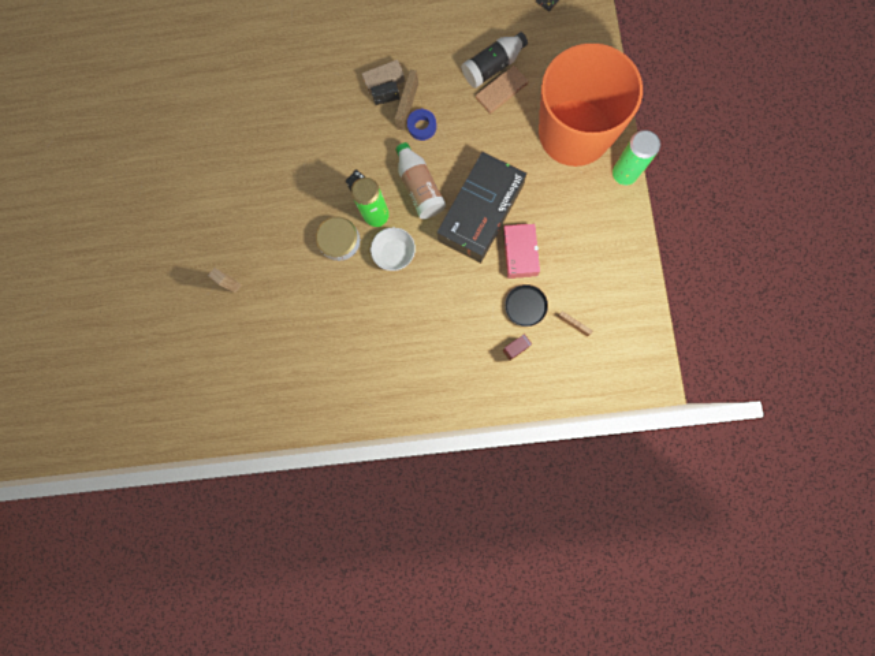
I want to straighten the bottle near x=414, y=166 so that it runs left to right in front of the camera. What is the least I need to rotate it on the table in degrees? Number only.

65

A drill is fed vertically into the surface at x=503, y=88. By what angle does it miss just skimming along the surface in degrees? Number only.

89

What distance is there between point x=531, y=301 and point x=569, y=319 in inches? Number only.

3.4

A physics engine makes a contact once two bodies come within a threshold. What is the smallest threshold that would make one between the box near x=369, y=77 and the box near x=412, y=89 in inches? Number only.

0.6

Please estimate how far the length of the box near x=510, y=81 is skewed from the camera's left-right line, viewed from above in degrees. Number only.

39

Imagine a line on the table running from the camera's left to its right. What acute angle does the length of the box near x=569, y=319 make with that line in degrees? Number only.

35

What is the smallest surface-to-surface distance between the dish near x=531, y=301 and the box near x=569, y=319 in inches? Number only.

0.9

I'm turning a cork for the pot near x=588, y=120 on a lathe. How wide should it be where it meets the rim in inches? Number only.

6.6

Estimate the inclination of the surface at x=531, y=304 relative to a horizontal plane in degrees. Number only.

0

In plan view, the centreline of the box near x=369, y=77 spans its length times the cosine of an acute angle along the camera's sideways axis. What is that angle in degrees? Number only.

21

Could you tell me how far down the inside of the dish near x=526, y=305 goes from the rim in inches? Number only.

0.6

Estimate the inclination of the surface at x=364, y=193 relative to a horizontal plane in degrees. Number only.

1

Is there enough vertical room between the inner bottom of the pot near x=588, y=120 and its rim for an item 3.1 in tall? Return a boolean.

True

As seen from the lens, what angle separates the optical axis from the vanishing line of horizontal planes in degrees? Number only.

81

